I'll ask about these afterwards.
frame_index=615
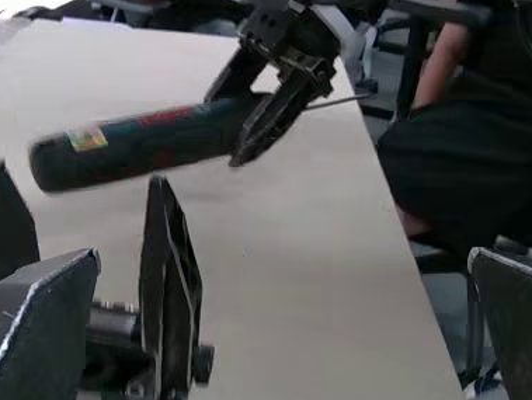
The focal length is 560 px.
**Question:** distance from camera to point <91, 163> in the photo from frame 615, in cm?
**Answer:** 31.8

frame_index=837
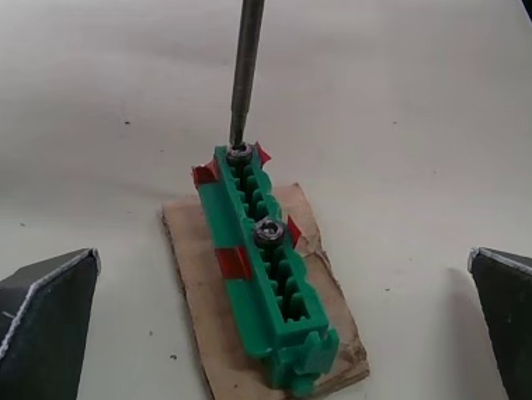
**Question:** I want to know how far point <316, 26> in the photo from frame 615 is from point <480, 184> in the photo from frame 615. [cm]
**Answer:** 69.1

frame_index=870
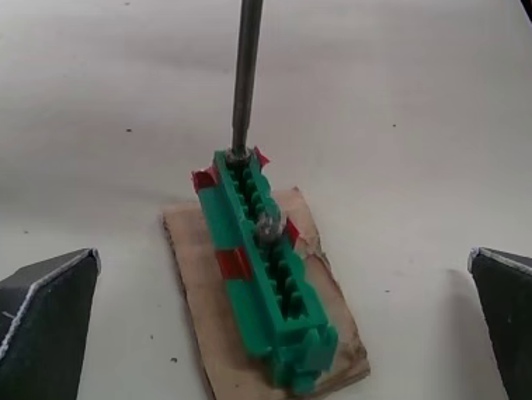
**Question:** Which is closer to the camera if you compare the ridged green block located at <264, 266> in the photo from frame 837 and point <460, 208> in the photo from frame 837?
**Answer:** ridged green block located at <264, 266> in the photo from frame 837

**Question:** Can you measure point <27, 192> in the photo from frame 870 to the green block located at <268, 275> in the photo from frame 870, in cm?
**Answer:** 6.4

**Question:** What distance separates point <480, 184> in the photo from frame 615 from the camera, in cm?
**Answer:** 94.1

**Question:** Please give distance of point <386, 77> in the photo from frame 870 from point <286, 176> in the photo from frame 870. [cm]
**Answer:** 5.3

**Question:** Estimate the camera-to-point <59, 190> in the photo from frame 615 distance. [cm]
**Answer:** 32.0

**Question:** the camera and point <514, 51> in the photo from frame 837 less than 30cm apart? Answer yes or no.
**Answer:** Yes

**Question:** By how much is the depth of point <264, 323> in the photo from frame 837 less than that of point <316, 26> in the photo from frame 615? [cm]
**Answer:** 25.0

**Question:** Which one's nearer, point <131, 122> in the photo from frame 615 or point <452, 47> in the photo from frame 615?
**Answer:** point <131, 122> in the photo from frame 615

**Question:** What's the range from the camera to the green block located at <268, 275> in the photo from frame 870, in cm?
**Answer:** 9.3

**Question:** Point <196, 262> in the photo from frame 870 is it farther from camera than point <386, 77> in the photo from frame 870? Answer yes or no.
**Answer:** No

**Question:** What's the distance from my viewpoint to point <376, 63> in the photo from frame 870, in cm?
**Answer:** 16.7

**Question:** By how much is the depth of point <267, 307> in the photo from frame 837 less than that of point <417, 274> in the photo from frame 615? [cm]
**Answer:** 27.0

